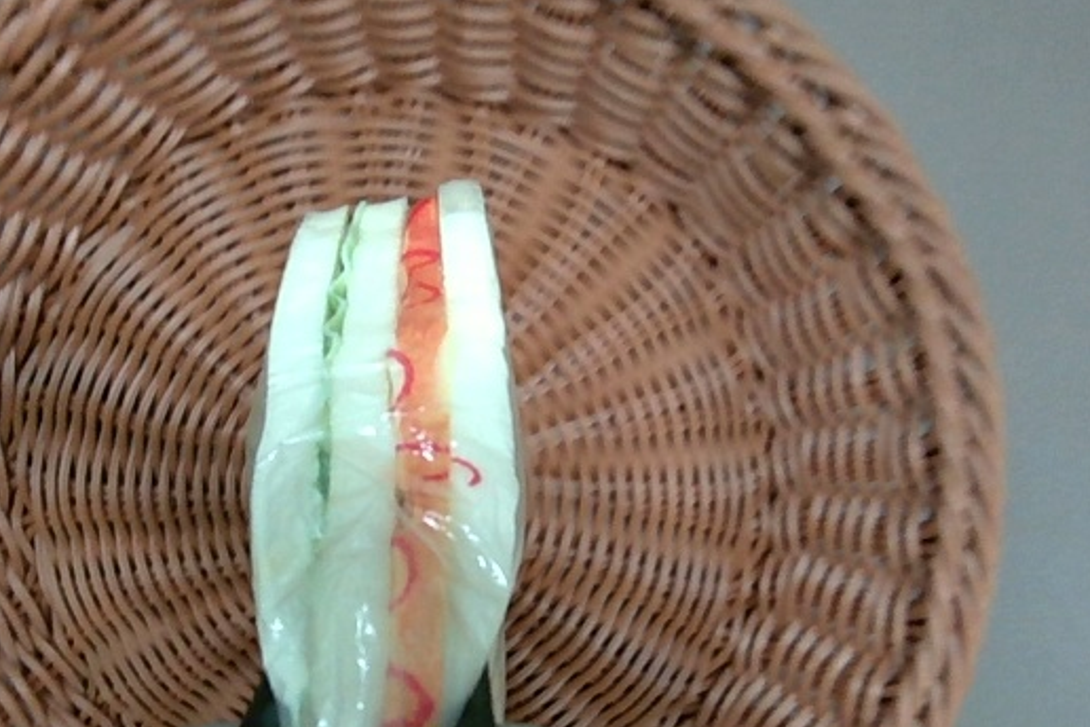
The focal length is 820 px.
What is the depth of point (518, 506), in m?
0.144
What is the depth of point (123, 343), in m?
0.227
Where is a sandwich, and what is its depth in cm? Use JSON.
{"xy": [387, 565], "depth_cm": 13.6}
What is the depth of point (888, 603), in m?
0.199
